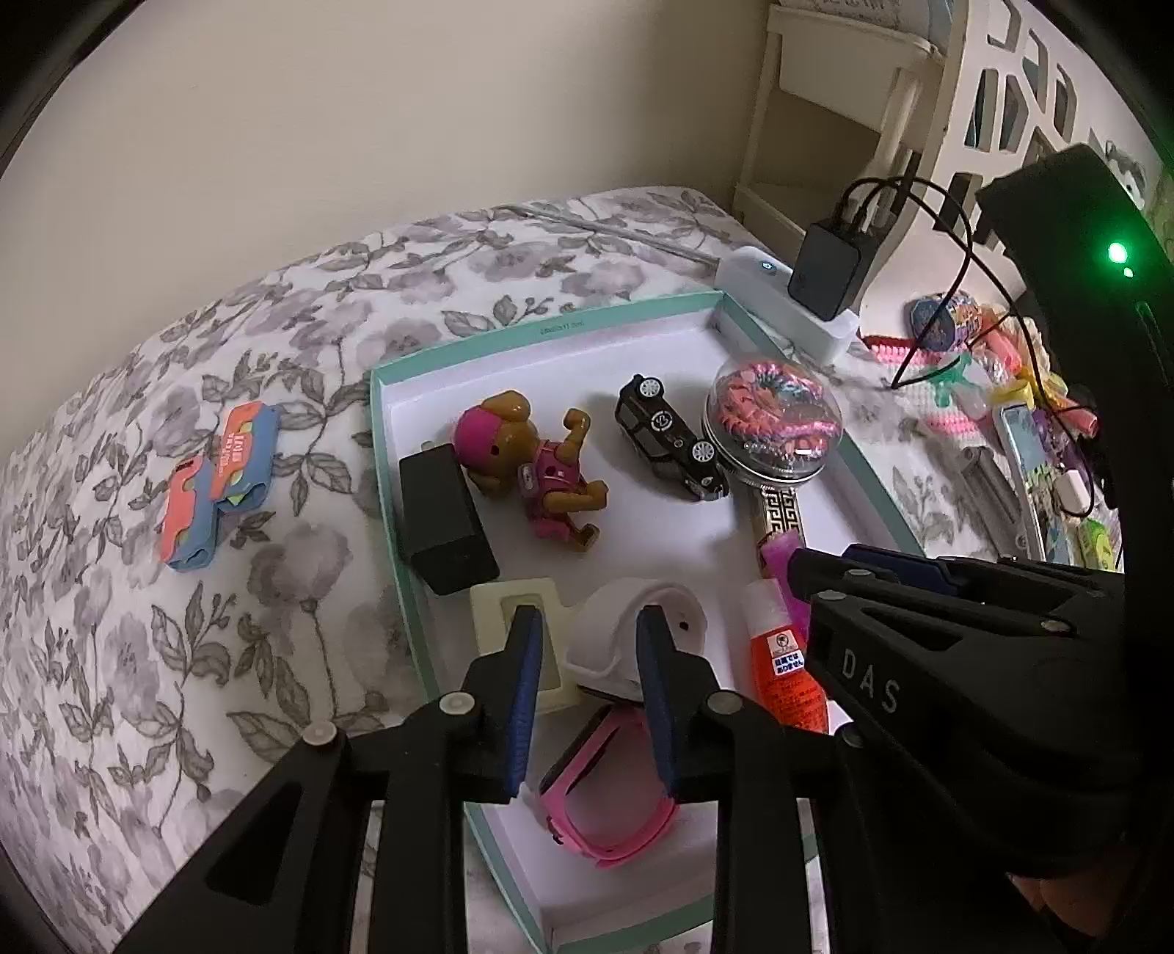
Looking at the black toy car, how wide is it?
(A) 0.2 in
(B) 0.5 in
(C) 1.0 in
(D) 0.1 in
C
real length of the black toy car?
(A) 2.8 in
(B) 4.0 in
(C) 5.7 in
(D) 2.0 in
A
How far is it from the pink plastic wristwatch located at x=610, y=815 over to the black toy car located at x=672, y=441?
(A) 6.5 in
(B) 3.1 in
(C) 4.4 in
A
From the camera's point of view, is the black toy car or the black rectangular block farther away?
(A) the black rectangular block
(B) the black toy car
B
